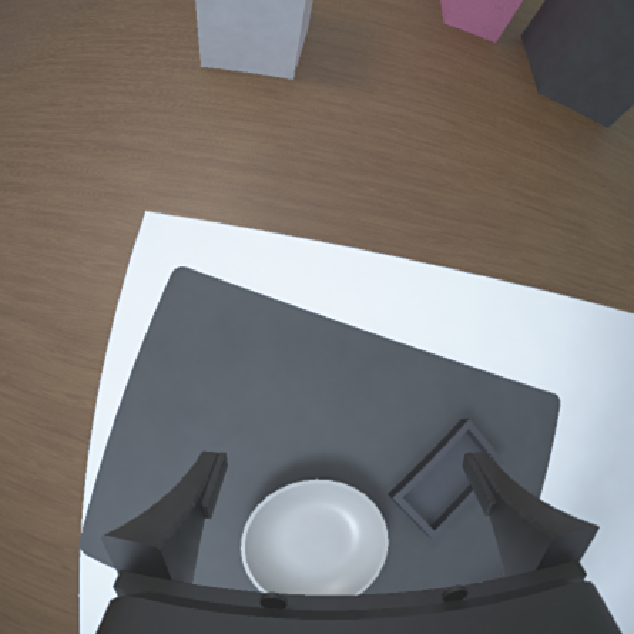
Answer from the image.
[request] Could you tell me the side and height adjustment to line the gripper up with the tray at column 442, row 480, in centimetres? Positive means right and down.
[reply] 10.2, 16.8
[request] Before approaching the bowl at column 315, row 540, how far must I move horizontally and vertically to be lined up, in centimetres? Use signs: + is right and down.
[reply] -1.3, 19.7
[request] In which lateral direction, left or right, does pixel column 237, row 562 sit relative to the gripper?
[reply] left
